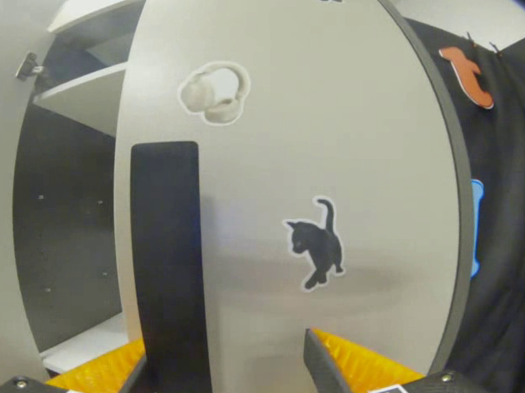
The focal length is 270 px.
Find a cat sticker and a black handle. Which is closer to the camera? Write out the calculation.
Cat sticker: at (313, 238), depth ≈ 15.0 cm
Black handle: at (165, 166), depth ≈ 11.3 cm
Compare the depths: 11.3 < 15.0
Closer: black handle
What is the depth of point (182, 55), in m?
0.15
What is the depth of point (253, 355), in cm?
14.9
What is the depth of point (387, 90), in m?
0.15
